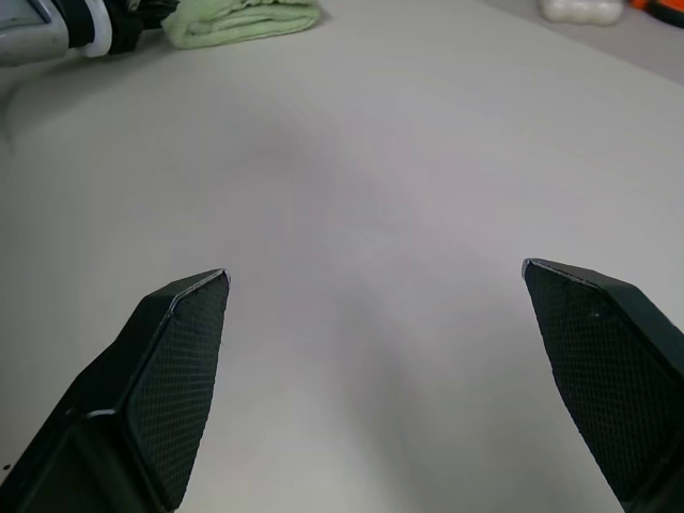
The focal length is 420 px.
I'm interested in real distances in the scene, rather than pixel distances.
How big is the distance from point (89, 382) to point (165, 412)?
0.012m

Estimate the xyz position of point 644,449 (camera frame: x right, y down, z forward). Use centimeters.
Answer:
(4.5, 2.9, 6.2)

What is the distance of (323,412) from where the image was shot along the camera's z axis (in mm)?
179

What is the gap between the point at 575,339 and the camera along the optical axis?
0.261 ft

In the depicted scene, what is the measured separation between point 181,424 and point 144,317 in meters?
0.019

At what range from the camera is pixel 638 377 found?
6.3cm

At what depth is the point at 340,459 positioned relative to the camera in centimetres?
16.7

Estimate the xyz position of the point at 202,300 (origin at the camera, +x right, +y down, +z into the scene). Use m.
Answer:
(-0.027, 0.009, 0.083)

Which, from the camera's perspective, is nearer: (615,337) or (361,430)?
(615,337)

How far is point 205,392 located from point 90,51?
412 millimetres

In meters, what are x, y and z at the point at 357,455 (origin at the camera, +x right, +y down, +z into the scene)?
(0.008, 0.080, 0.168)

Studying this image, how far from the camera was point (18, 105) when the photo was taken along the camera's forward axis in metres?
0.363

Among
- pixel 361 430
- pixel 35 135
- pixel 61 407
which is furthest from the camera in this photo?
pixel 35 135

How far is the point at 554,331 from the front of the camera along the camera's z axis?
8.9cm

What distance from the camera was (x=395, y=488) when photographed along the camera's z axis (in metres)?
0.160

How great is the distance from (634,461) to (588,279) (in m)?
0.030

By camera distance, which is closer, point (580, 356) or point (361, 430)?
point (580, 356)

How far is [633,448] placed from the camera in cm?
6.4

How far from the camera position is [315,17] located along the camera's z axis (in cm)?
45.4

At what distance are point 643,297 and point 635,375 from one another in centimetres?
1.5

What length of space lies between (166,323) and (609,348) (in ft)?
0.238

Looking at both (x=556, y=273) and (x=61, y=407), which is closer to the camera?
(x=61, y=407)

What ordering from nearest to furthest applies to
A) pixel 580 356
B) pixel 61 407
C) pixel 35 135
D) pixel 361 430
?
pixel 61 407 < pixel 580 356 < pixel 361 430 < pixel 35 135
